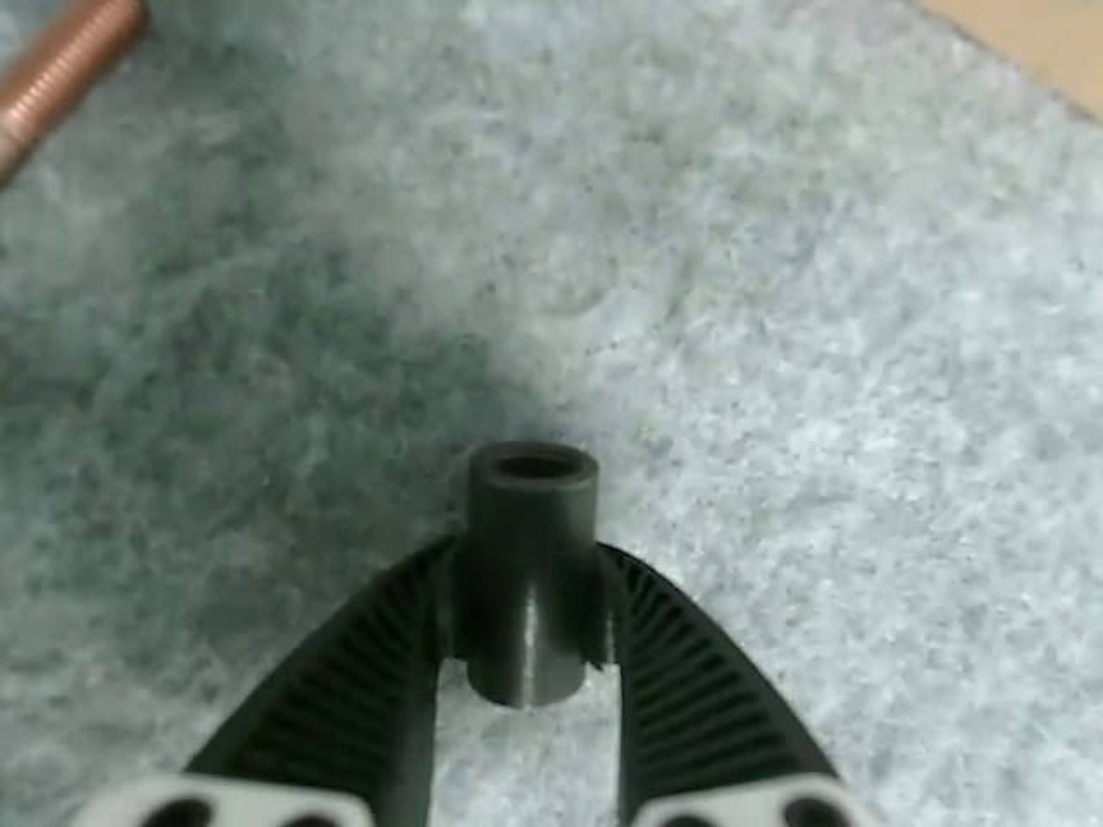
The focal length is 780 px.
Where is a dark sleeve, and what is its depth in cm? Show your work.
Location: (533, 517)
Endpoints: (531, 441), (531, 705)
Apparent span = 705 - 441 = 264 px
Real span ≈ 3.7 cm
Depth = focal length × real span / apparent span = 780 × 3.7 / 264 = 10.9 cm
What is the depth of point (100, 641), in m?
0.112
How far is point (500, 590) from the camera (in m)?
0.105
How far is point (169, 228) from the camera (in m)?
0.121
